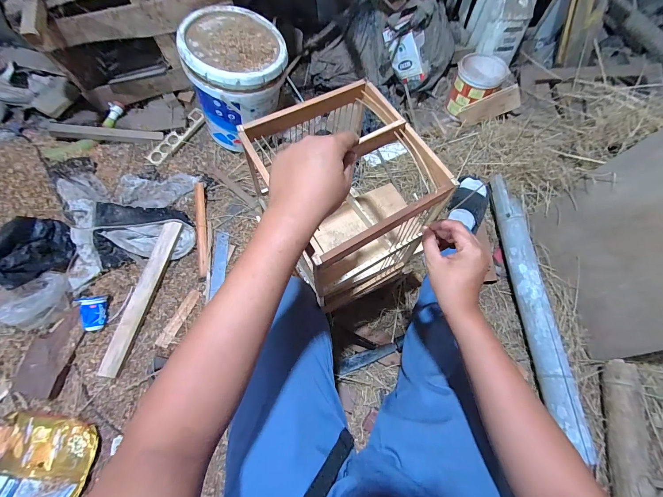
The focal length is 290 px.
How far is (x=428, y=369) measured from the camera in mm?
547

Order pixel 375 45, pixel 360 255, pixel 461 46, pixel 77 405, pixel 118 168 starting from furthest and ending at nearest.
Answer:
1. pixel 461 46
2. pixel 375 45
3. pixel 118 168
4. pixel 77 405
5. pixel 360 255

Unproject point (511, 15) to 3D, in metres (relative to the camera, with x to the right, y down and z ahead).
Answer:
(0.707, -0.910, 1.141)

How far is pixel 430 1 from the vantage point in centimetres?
111.0

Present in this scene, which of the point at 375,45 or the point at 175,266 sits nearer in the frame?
the point at 175,266

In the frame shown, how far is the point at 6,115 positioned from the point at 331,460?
1627 mm

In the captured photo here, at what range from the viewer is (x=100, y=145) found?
109.4 cm

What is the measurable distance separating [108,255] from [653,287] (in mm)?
1513

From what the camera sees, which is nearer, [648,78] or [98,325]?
[98,325]

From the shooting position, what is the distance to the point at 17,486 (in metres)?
0.667

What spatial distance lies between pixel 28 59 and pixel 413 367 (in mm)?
1724

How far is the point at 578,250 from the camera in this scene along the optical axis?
876mm

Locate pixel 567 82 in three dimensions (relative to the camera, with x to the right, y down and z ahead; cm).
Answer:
(95.5, -66.9, 117.8)

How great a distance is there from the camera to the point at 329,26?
1.255 metres

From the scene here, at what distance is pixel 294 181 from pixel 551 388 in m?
0.887

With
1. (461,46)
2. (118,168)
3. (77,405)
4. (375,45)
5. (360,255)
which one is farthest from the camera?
(461,46)

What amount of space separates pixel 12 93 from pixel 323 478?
5.443 feet

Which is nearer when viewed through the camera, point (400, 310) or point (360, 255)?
point (360, 255)

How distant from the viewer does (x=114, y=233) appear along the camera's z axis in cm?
85.4

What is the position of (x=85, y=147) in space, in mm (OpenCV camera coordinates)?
(-900, -371, 1069)

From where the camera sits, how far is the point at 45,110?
3.869 ft

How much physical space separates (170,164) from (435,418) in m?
1.137

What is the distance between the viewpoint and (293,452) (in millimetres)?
387
